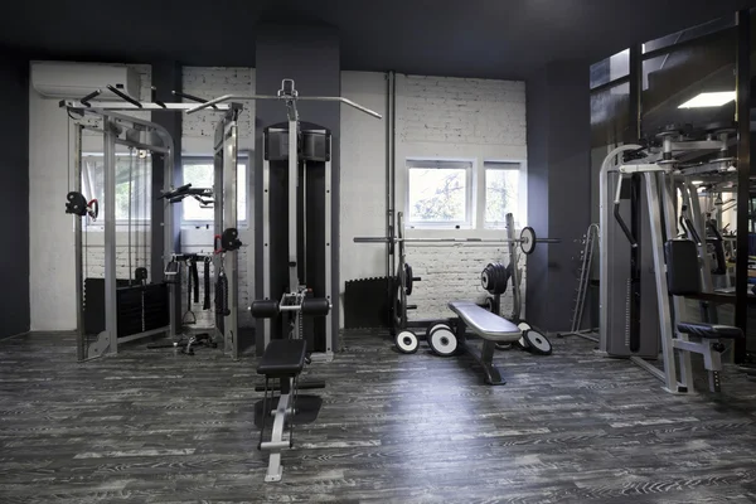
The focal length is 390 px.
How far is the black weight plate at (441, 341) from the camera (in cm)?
362.7
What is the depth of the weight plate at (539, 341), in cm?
364.8
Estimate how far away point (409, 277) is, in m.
3.910
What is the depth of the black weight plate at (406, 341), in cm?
367.0
